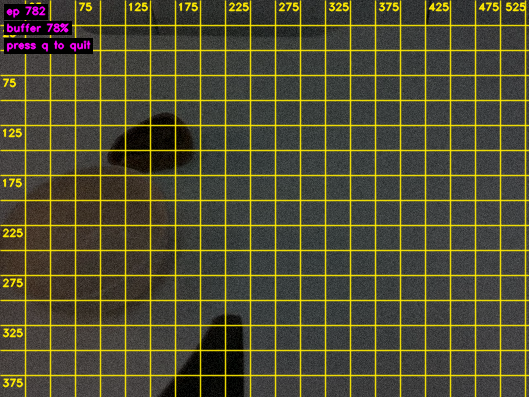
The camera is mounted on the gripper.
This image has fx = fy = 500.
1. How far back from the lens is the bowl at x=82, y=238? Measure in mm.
approx. 503 millimeters
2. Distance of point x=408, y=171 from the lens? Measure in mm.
approx. 529 millimeters
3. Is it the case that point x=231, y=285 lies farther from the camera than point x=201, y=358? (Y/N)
Y
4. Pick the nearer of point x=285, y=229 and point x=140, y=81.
point x=285, y=229
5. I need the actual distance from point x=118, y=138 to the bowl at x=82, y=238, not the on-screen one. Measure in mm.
approx. 126 millimeters
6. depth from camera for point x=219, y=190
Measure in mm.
approx. 534 millimeters
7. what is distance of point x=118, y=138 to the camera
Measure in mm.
approx. 564 millimeters
